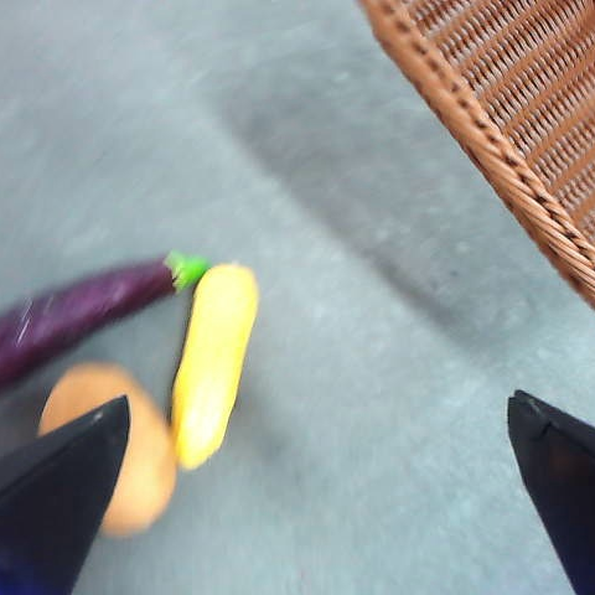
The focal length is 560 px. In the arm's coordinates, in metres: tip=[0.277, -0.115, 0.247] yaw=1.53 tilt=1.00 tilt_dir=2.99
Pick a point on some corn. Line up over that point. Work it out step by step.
Corn: at (213, 360)
Going straight down, the gripper lands at: (251, 589)
Offset right in the picture ~ -0.035 m
Offset up in the picture ~ 0.120 m
Picture right, in the arm's axes = (cos(yaw), sin(yaw)) = (cos(1.53), sin(1.53)) = (0.041, 0.999)
Picture up, in the arm's axes = (-sin(yaw), cos(yaw)) = (-0.999, 0.041)
Move = offset right * picture right + offset up * picture up = -0.035 * (0.041, 0.999) + 0.120 * (-0.999, 0.041) = (-0.121, -0.030) m
Target = tip + move = (0.277, -0.115) + (-0.121, -0.030) = (0.156, -0.145) m
Length of the move = sqrt((-0.121)**2 + (-0.030)**2) = 0.125 m
Lined up before the move (within 0.02 m)? 0.125 >= 0.02, so no
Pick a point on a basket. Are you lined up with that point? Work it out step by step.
Basket: at (584, 149)
Going straight down, the gripper lands at: (251, 589)
Offset right in the picture ~ 0.186 m
Offset up in the picture ~ 0.233 m
Picture right, in the arm's axes = (cos(yaw), sin(yaw)) = (cos(1.53), sin(1.53)) = (0.041, 0.999)
Picture up, in the arm's axes = (-sin(yaw), cos(yaw)) = (-0.999, 0.041)
Move = offset right * picture right + offset up * picture up = 0.186 * (0.041, 0.999) + 0.233 * (-0.999, 0.041) = (-0.225, 0.195) m
Target = tip + move = (0.277, -0.115) + (-0.225, 0.195) = (0.052, 0.080) m
Length of the move = sqrt((-0.225)**2 + 0.195**2) = 0.298 m
Lined up (within 0.02 m)? 0.298 >= 0.02, so no
